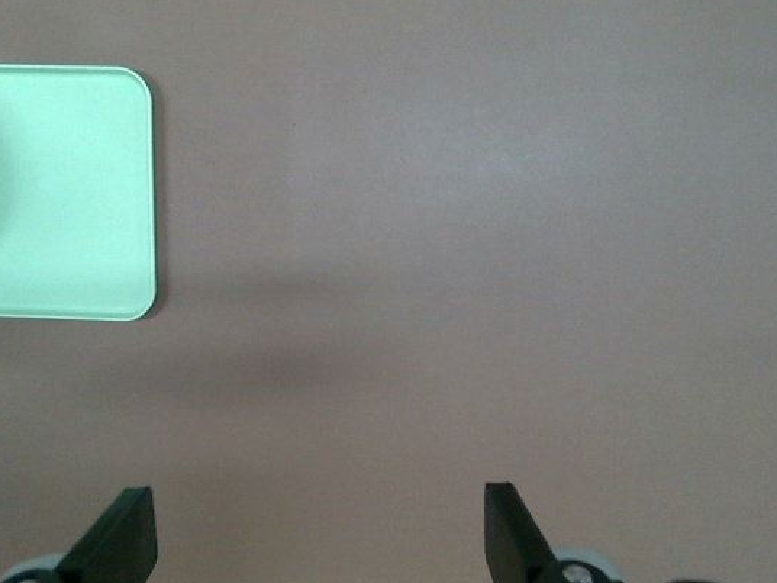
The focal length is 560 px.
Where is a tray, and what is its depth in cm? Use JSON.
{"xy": [29, 219], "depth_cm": 60.4}
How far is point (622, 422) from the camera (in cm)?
61.6
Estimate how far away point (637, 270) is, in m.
0.592
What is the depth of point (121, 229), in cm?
60.3
